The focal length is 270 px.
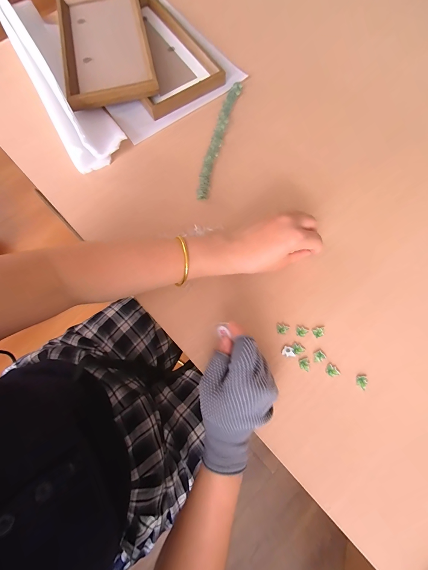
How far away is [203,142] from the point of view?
0.449 m

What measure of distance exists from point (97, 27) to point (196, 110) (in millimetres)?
267

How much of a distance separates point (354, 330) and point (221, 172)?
303mm

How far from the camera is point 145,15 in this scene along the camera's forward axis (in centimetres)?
51.8

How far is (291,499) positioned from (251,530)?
6.67 inches

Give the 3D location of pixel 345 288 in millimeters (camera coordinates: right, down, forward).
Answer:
(184, 6, 381)

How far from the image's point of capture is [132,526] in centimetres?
38.2

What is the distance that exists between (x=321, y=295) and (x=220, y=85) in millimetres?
405

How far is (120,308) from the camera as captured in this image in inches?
22.31

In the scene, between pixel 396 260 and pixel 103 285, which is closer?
pixel 103 285

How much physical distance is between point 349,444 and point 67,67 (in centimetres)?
69.5

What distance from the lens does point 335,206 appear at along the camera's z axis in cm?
41.1

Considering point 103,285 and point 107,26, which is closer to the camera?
point 103,285

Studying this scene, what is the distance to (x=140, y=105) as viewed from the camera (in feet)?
1.519

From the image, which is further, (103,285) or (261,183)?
(261,183)

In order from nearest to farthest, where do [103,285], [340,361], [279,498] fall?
[103,285] < [340,361] < [279,498]

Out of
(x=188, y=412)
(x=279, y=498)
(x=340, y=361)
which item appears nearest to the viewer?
(x=340, y=361)

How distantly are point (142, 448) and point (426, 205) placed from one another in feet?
1.843

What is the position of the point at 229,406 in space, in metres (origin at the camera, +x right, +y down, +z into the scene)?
(0.016, 0.125, 0.279)

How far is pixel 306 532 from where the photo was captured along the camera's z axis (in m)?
0.896

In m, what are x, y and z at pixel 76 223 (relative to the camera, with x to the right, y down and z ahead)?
(-0.211, -0.094, 0.416)

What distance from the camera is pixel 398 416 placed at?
0.336 m

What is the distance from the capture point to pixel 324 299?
0.376 meters
